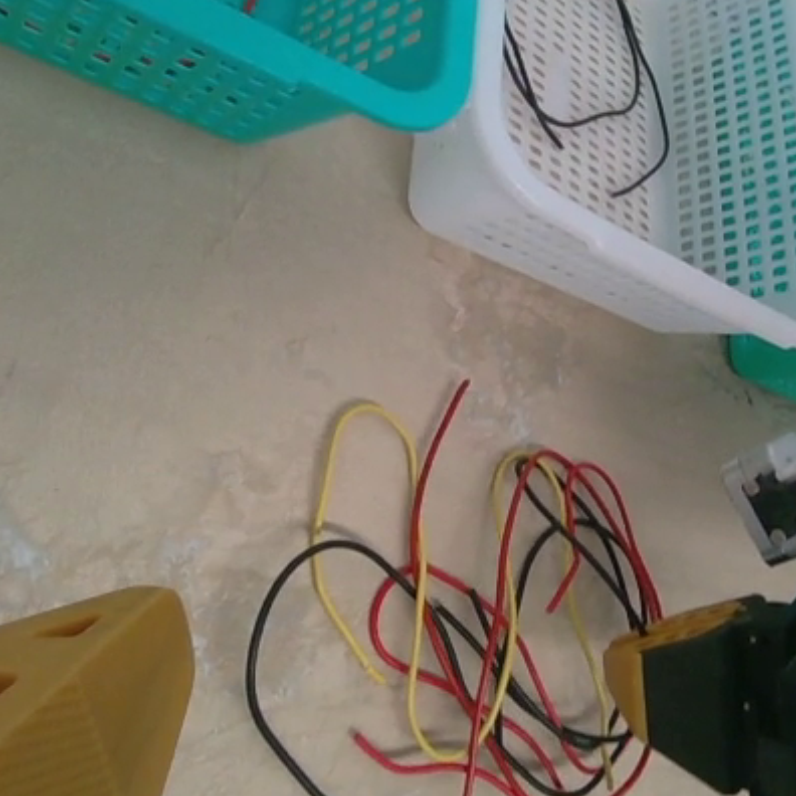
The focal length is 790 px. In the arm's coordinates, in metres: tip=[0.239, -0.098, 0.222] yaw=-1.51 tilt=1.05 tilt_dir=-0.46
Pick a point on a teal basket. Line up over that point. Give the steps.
Teal basket: pixel (360, 29)
Going straight down, the gripper lands at: (49, 629)
Offset right in the picture ~ 0.054 m
Offset up in the picture ~ 0.227 m
Picture right, in the arm's axes = (cos(yaw), sin(yaw)) = (cos(-1.51), sin(-1.51)) = (0.061, -0.998)
Picture up, in the arm's axes = (-sin(yaw), cos(yaw)) = (0.998, 0.061)
Move = offset right * picture right + offset up * picture up = 0.054 * (0.061, -0.998) + 0.227 * (0.998, 0.061) = (0.230, -0.040) m
New position = tip + move = (0.239, -0.098) + (0.230, -0.040) = (0.469, -0.138) m
Distance to move = sqrt(0.230**2 + (-0.040)**2) = 0.233 m
Lined up already (within 0.02 m)? 0.233 >= 0.02, so no
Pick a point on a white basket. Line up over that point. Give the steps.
White basket: pixel (726, 246)
Going straight down, the gripper lands at: (49, 629)
Offset right in the picture ~ 0.318 m
Offset up in the picture ~ 0.225 m
Picture right, in the arm's axes = (cos(yaw), sin(yaw)) = (cos(-1.51), sin(-1.51)) = (0.061, -0.998)
Picture up, in the arm's axes = (-sin(yaw), cos(yaw)) = (0.998, 0.061)
Move = offset right * picture right + offset up * picture up = 0.318 * (0.061, -0.998) + 0.225 * (0.998, 0.061) = (0.244, -0.304) m
New position = tip + move = (0.239, -0.098) + (0.244, -0.304) = (0.483, -0.402) m
Distance to move = sqrt(0.244**2 + (-0.304)**2) = 0.390 m
Lined up already (within 0.02 m)? 0.390 >= 0.02, so no
